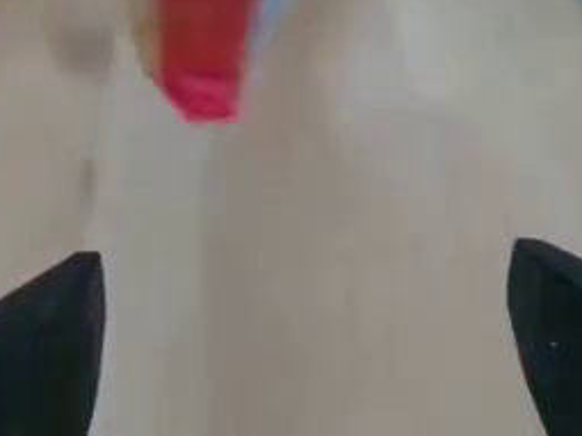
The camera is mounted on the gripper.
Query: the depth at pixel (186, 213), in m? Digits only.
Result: 0.286
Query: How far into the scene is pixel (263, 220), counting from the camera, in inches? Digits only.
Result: 11.2
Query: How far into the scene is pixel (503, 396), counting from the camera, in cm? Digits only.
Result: 23.9
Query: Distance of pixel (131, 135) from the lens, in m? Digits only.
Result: 0.314
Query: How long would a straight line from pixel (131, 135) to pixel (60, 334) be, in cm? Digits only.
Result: 23.9
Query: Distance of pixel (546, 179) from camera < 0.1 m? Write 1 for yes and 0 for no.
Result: 0
